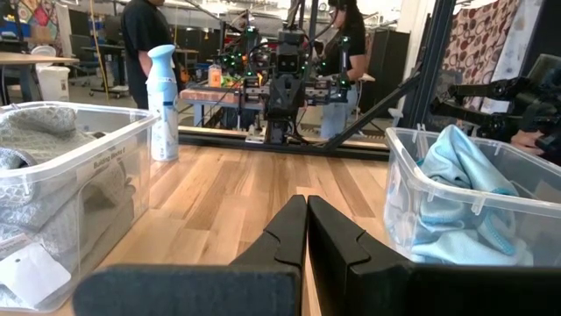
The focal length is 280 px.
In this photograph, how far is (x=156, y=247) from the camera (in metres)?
0.360

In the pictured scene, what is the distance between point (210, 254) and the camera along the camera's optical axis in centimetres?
35.8

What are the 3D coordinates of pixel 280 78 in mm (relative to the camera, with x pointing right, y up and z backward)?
(-5, 162, -563)

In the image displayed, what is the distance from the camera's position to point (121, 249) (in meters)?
0.348

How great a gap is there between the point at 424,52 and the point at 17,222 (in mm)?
781

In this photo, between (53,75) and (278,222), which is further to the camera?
(53,75)

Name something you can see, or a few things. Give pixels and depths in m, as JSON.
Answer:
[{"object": "beige towels", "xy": [39, 153], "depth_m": 0.247}, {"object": "teal towels", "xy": [463, 161], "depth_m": 0.327}, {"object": "table", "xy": [197, 189], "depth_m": 0.520}]

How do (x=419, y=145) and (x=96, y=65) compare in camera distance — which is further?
(x=96, y=65)

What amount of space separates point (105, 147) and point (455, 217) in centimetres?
35.9

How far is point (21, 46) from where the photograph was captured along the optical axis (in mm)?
3315

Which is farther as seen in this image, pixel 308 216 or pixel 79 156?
pixel 79 156

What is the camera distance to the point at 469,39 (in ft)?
5.053

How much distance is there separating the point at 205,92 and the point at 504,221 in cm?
173.6

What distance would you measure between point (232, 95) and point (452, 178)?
1.652 metres

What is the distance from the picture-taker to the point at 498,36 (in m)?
1.271

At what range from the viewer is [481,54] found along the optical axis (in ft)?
4.627

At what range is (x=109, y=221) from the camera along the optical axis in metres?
0.335

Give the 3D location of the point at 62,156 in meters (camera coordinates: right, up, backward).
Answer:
(-0.182, 0.003, -0.232)
